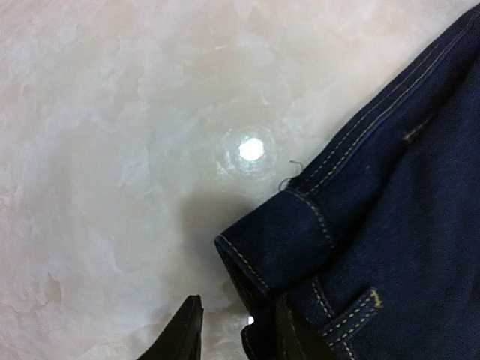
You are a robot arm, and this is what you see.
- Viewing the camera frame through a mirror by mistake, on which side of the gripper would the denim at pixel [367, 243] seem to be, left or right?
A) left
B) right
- A) left
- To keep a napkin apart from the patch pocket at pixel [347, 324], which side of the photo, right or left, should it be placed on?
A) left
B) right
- A) left
